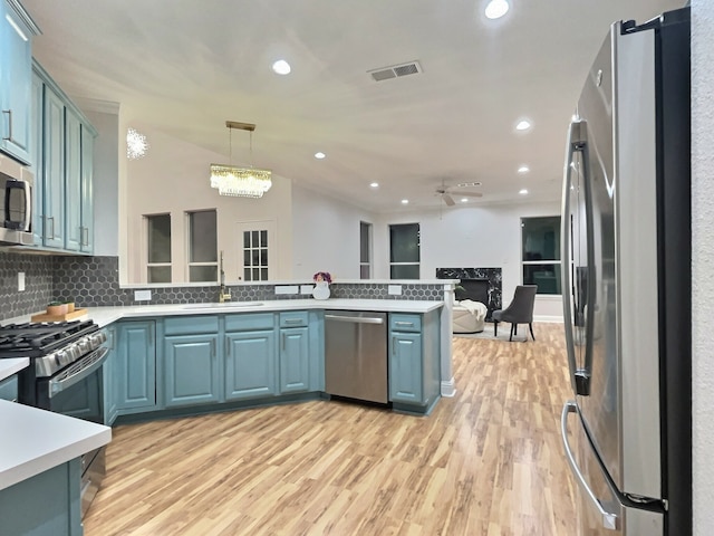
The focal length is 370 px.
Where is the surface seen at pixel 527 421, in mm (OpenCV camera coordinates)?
(1361, 1227, 2936)

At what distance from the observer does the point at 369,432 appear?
275 centimetres

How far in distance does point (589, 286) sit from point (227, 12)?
7.57 ft

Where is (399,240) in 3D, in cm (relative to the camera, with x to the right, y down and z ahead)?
(112, -71, 955)

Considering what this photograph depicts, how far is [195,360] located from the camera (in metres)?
3.00

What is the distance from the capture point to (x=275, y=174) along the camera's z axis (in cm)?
582

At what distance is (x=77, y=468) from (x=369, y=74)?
2.78 metres

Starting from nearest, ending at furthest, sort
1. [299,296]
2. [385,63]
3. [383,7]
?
[383,7] → [385,63] → [299,296]

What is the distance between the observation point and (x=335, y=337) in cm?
330

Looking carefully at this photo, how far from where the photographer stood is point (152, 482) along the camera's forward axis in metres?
2.07

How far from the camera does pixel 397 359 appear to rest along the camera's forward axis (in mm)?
3066

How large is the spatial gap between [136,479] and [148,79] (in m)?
2.78

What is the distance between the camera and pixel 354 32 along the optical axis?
226cm

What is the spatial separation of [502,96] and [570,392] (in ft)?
9.30

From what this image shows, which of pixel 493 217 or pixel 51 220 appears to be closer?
pixel 51 220

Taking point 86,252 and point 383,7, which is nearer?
point 383,7

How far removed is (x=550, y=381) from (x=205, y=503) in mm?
3525

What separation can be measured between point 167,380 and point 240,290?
1082mm

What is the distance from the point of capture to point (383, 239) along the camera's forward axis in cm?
952

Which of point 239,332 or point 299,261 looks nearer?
point 239,332

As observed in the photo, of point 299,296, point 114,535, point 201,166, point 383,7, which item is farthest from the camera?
point 201,166

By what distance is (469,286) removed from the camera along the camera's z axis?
27.9 feet

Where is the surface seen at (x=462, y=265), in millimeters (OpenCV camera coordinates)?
(2482, -66, 8641)
